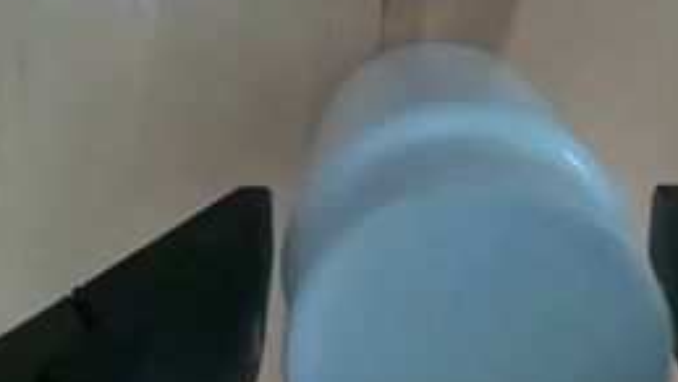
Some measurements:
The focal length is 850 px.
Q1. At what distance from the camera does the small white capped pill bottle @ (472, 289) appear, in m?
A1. roughly 0.078 metres

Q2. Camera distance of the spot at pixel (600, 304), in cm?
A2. roughly 7.8 centimetres

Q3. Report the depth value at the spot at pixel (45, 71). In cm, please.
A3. roughly 14.4 centimetres

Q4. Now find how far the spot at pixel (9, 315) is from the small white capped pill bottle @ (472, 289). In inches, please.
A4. roughly 4.2 inches

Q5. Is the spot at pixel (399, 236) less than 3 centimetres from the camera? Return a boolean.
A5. false

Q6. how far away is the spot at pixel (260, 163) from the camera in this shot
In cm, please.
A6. roughly 14.6 centimetres

